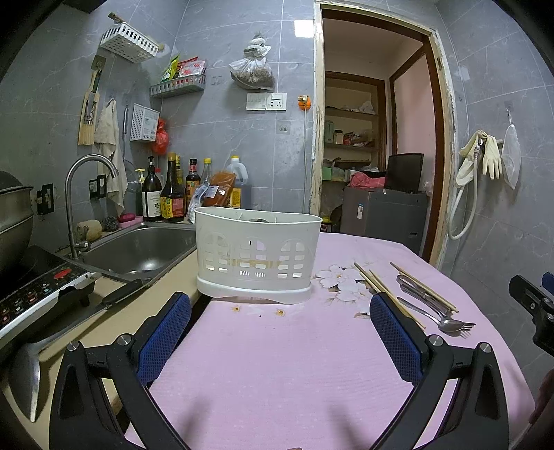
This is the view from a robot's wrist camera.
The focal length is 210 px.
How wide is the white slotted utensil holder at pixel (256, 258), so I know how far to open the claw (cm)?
Roughly 17.8 cm

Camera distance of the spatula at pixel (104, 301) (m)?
Roughly 0.214 m

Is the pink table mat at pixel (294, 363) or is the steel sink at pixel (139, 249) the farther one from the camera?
The steel sink

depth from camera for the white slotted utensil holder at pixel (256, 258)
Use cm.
Roughly 29.0 cm

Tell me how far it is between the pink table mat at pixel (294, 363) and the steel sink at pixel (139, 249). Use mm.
Roughly 696 mm

